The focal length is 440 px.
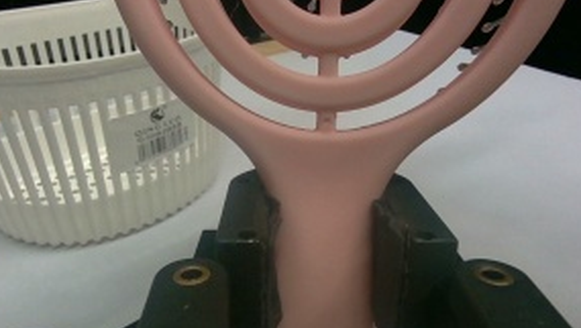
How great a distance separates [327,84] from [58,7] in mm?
261

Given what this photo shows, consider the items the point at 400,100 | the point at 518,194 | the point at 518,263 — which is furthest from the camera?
the point at 400,100

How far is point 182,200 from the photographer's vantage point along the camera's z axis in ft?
0.853

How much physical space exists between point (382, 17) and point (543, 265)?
0.754ft

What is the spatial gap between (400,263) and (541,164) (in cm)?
32.1

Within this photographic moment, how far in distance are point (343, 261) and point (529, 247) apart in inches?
8.67

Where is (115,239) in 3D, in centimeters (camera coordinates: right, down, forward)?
(-9.8, 4.2, 24.0)

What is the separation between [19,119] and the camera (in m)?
0.191

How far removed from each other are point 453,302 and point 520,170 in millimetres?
302

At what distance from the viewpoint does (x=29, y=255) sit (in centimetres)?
22.6

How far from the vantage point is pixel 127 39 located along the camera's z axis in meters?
0.308

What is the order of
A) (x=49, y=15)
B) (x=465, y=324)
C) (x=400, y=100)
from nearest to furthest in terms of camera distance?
(x=465, y=324), (x=49, y=15), (x=400, y=100)

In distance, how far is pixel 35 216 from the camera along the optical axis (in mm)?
218

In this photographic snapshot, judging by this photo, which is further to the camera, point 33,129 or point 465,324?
point 33,129

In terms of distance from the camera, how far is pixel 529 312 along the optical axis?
57 mm

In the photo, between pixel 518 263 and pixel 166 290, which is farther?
pixel 518 263

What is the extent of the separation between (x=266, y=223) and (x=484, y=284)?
3.4 centimetres

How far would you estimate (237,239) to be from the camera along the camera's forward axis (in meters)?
0.068

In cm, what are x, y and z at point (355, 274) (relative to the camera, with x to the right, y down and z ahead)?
(1.1, 2.0, 7.8)

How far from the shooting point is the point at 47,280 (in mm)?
212

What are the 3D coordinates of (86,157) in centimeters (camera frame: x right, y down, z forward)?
(-9.9, -0.3, 21.1)

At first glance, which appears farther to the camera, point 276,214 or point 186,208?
point 186,208

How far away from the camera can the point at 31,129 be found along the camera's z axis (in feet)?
0.618
